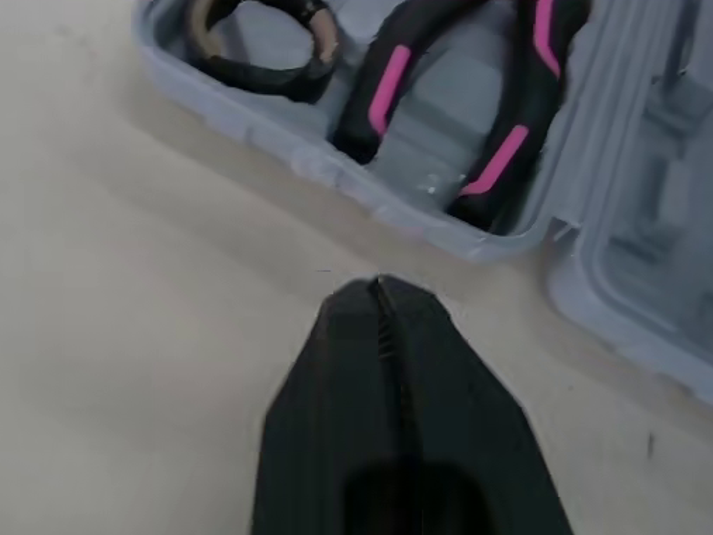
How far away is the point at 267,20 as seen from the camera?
0.156 meters

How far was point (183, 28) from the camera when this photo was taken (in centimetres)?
14.5

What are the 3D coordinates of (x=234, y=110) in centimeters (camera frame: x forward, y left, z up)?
(14.1, 3.2, 4.1)

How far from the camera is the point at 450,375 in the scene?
0.216ft

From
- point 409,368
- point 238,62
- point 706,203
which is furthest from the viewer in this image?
point 706,203

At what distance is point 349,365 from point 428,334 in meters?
0.011

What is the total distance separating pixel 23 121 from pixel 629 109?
7.10 inches

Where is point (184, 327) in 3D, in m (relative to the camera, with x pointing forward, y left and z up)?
(0.149, 0.047, -0.016)

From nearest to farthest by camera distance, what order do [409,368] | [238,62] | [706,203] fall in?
[409,368], [238,62], [706,203]

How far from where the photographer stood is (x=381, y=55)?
15.6 cm

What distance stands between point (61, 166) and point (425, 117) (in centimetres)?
10.9

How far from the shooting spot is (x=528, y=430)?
0.066 meters

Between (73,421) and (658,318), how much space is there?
0.498 ft

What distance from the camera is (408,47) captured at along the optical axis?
158mm

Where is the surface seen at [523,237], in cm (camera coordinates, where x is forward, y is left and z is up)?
(14.2, -4.2, 0.8)

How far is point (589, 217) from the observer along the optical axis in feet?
0.491

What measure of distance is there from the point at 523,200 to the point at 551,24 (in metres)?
0.062

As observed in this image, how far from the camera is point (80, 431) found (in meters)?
0.133

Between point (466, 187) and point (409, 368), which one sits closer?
point (409, 368)

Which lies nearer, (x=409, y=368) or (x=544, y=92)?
(x=409, y=368)

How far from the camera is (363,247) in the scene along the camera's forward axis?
0.550 ft

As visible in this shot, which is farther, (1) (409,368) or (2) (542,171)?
(2) (542,171)

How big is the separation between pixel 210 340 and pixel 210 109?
0.204ft
